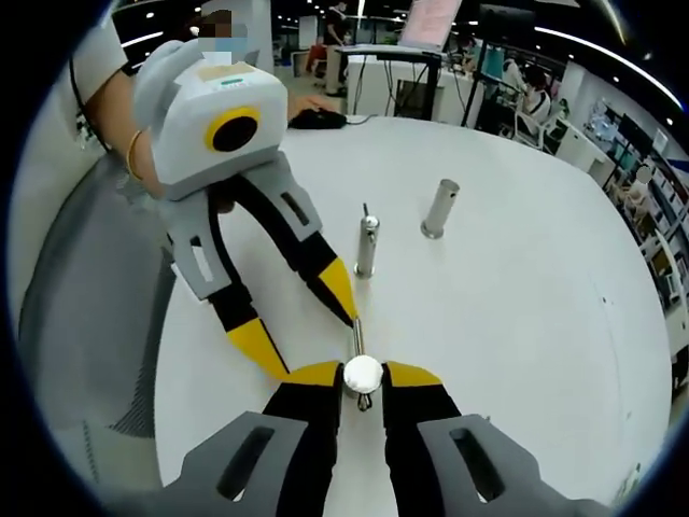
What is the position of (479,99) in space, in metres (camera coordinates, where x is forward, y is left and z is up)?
(1.333, -1.045, 1.378)

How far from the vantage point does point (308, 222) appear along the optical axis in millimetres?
142

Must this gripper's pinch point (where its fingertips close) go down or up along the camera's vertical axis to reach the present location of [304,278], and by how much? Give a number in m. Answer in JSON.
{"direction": "up", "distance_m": 0.052}

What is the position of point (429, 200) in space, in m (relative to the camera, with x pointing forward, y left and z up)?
(0.268, -0.092, 0.079)

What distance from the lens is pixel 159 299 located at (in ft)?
0.67

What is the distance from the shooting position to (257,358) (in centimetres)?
10.9

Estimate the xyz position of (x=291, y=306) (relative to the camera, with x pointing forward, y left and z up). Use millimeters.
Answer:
(185, 54, -36)

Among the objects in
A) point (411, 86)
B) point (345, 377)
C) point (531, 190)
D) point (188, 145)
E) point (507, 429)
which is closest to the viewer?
point (188, 145)

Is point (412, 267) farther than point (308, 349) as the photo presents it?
Yes

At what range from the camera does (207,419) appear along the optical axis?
0.12 m

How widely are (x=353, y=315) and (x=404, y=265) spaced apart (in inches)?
3.35

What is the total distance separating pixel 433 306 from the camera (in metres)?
0.19

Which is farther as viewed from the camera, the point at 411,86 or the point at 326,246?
the point at 411,86

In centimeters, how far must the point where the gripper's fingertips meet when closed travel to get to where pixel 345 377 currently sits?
2.9

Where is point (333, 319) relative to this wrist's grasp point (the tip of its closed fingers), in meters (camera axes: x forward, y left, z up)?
(0.055, 0.022, 0.017)

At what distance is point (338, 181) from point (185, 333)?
24.9 cm

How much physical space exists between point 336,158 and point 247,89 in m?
0.27

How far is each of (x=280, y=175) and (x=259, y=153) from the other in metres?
0.02

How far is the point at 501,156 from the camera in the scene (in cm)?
37.7

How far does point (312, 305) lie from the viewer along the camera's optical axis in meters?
0.19

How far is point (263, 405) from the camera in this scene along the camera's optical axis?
0.14m

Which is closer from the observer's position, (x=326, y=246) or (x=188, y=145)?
(x=188, y=145)

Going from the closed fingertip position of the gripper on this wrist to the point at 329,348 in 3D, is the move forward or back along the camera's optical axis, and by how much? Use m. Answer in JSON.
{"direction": "forward", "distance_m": 0.042}

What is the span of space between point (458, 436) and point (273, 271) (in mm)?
193

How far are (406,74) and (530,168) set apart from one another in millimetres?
1600

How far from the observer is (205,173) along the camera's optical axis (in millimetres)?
92

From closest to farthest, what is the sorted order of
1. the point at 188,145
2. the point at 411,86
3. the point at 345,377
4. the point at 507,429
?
the point at 188,145
the point at 345,377
the point at 507,429
the point at 411,86
